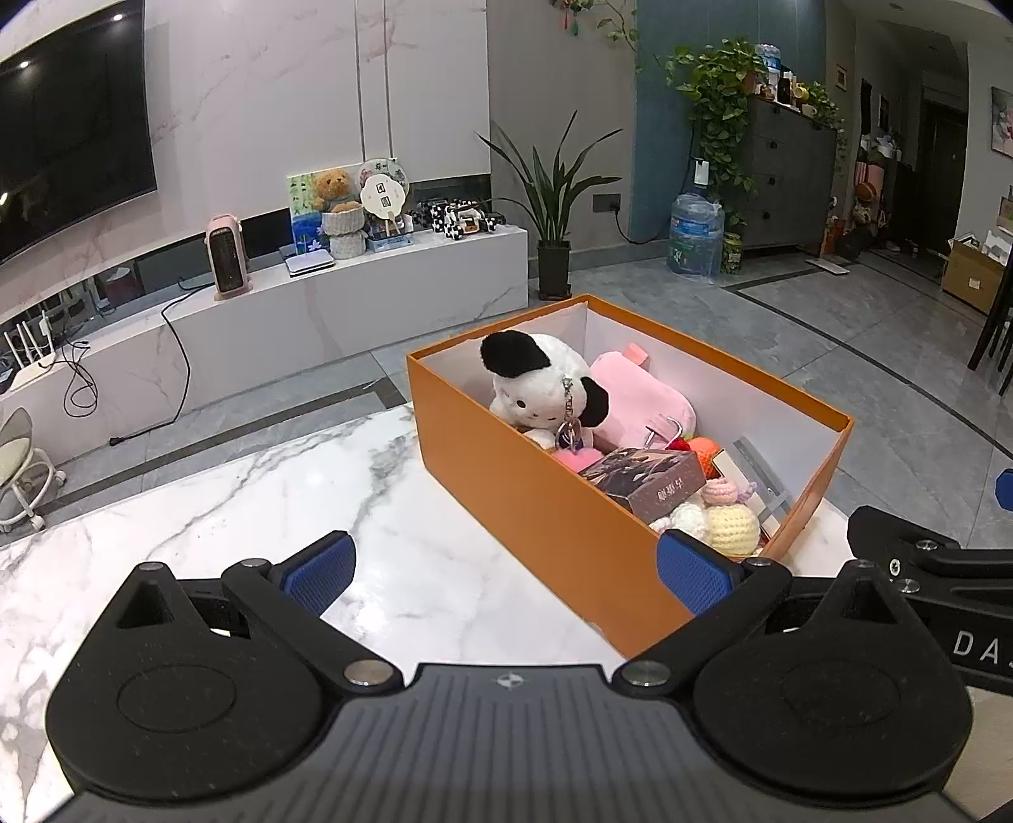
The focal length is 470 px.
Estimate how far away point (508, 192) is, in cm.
172.2
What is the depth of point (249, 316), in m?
1.22
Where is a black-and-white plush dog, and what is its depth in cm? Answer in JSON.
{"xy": [539, 387], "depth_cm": 34.0}
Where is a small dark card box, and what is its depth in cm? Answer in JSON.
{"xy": [646, 482], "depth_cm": 25.9}
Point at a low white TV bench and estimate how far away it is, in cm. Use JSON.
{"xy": [355, 298], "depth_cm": 138.0}
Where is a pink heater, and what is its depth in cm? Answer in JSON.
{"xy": [226, 257], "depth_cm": 110.0}
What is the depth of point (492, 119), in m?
1.53
